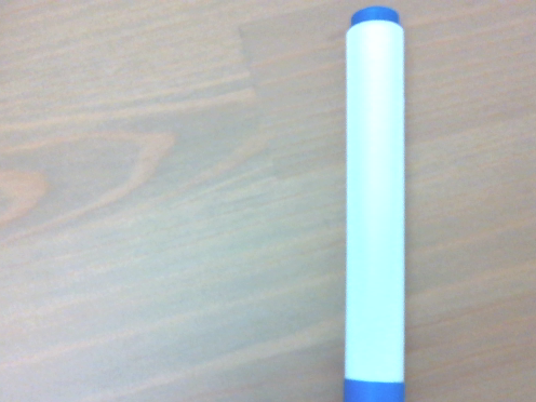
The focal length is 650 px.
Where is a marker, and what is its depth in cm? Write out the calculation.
Location: (375, 204)
Edges: (346, 262), (405, 262)
Apparent size = 405 - 346 = 59 px
Actual size ≈ 1.4 cm
Depth = focal length · actual size / apparent size = 650 · 1.4 / 59 = 15.4 cm
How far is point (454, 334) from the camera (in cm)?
16.7
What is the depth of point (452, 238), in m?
0.171
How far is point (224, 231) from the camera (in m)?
0.174
